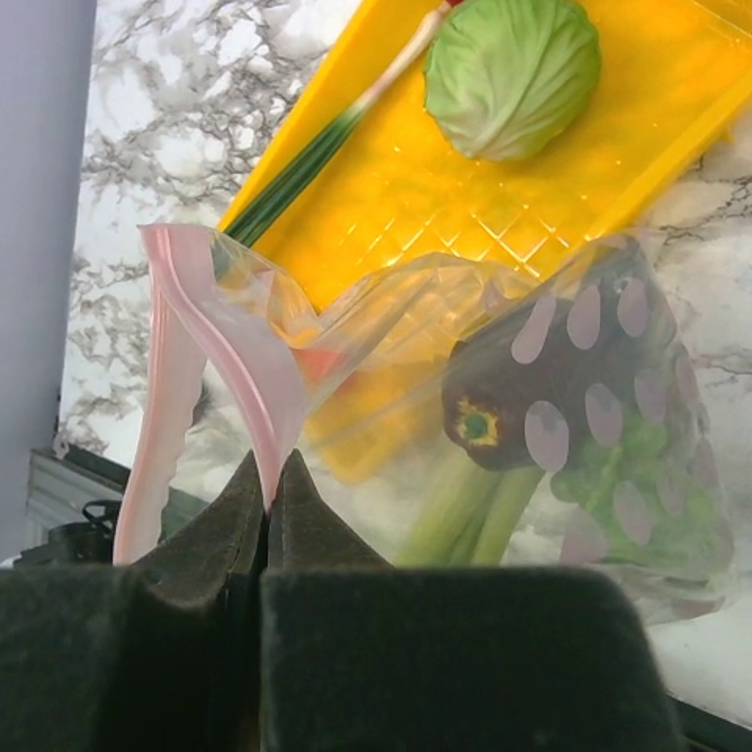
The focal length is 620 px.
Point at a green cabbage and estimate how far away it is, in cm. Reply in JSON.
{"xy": [511, 63], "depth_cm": 33.8}
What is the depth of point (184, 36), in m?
0.65
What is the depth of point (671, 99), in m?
0.36
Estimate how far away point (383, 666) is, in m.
0.03
